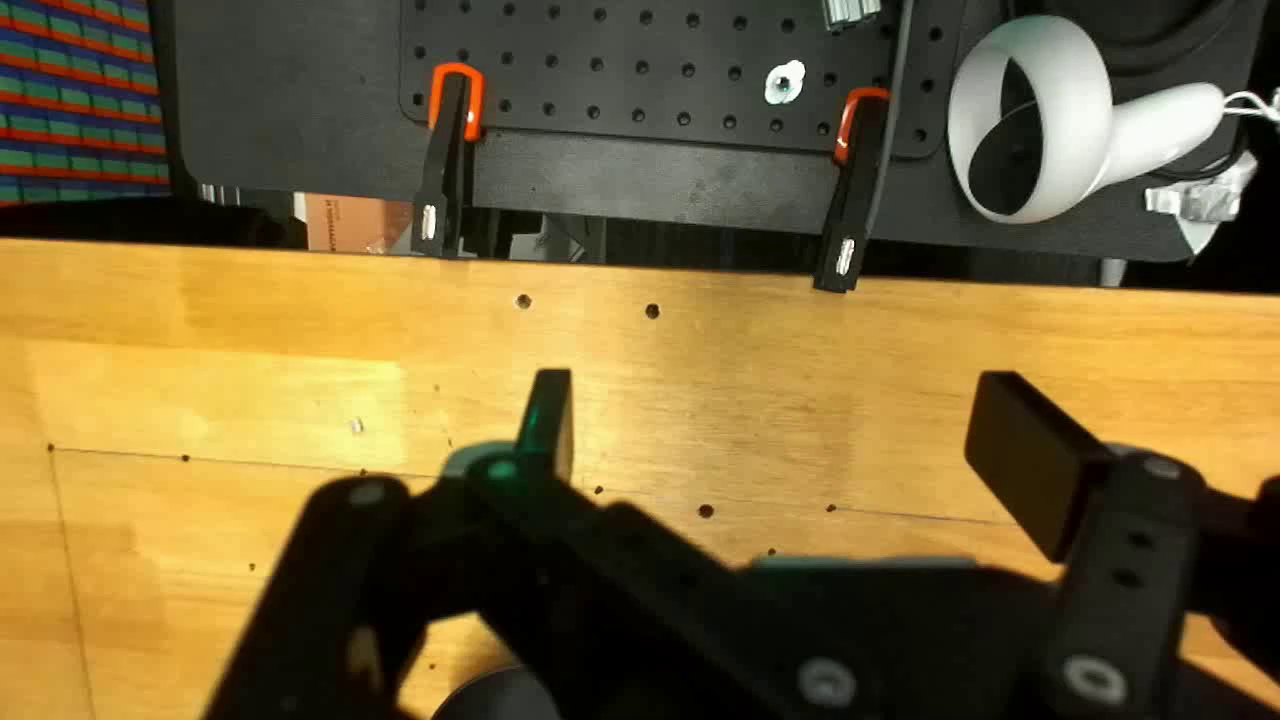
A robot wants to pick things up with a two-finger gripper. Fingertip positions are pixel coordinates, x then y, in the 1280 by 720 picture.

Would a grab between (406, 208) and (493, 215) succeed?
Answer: Yes

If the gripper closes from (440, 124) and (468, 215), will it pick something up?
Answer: No

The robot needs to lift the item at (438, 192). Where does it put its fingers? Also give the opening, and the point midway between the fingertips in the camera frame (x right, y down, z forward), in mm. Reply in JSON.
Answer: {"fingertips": [[410, 165], [498, 175]], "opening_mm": 56, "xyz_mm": [-117, -119, 453]}

